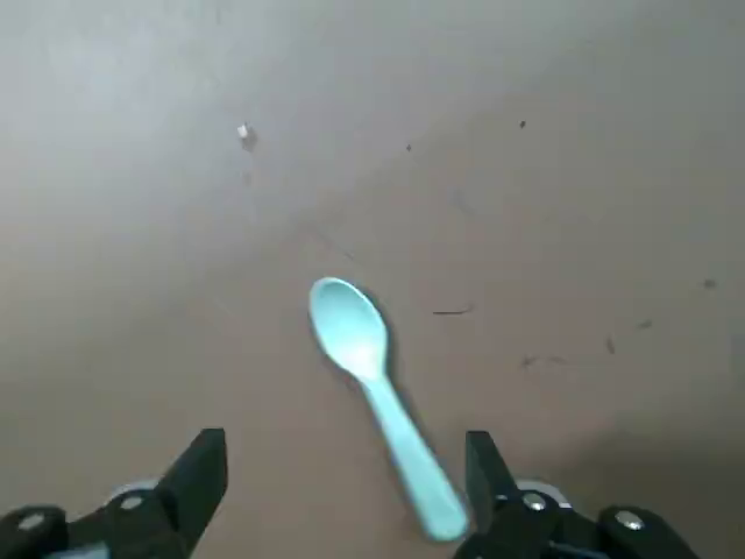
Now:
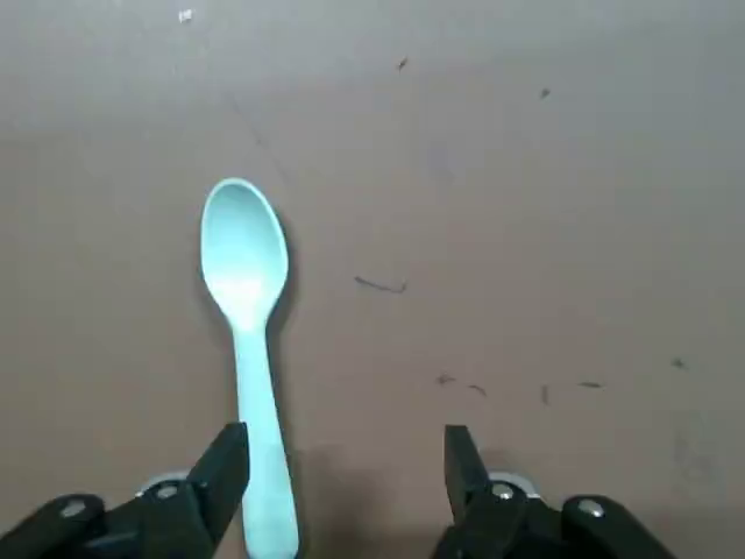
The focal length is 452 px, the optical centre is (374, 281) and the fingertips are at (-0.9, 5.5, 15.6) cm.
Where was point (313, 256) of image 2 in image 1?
[399, 309]
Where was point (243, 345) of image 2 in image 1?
[374, 391]
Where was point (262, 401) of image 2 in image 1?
[401, 425]
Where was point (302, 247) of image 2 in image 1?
[388, 306]
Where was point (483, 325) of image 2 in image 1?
[542, 310]
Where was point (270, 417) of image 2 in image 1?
[411, 433]
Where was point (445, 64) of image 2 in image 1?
[440, 134]
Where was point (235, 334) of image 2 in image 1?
[366, 386]
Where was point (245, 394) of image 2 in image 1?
[386, 424]
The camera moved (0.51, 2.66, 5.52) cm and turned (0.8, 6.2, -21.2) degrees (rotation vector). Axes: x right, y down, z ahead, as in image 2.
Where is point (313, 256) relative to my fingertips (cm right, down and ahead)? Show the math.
Match in image 1: (399, 309)
Lens distortion: small
With the camera's turn undone = (399, 309) rotated by (-0.8, -6.2, 21.2) degrees = (338, 313)
Shift in y = 313 - 256 = 57 px
Pixels from centre = 313 - 281 = 32 px
Depth = (focal length * move down - pixels from centre * move ahead) / shift = (452 * 2.66 - 32 * 5.52) / 57 = (1202.32 - 176.64) / 57 = 1025.68 / 57 = 18.0 cm
Right of the camera = (x - centre x) * depth / focal length = (313 - 374) * 18.0 / 452 = -2.4 cm
Down from the camera = (y - centre y) * depth / focal length = (256 - 281) * 18.0 / 452 = -1.0 cm
Offset = (right, down, depth) - fingertips = (-2.4, -1.0, 18.0) - (-0.9, 5.5, 15.6) = (-1.5, -6.5, 2.4) cm
Between the fingers? no
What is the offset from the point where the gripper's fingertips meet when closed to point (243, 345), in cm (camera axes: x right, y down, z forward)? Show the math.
Match in image 1: (374, 391)
Lens distortion: small
With the camera's turn undone = (374, 391) rotated by (-0.8, -6.2, 21.2) degrees = (284, 382)
Shift in x = 284 - 243 = 41 px
Pixels from centre = 284 - 374 = -90 px
Depth = (focal length * move right - pixels from centre * move ahead) / shift = (452 * 0.51 - (-90) * 5.52) / 41 = (230.52 - (-496.8)) / 41 = 727.32 / 41 = 17.7 cm
Right of the camera = (x - centre x) * depth / focal length = (243 - 374) * 17.7 / 452 = -5.1 cm
Down from the camera = (y - centre y) * depth / focal length = (345 - 281) * 17.7 / 452 = 2.5 cm
Offset = (right, down, depth) - fingertips = (-5.1, 2.5, 17.7) - (-0.9, 5.5, 15.6) = (-4.2, -3.0, 2.1) cm
Between the fingers? no
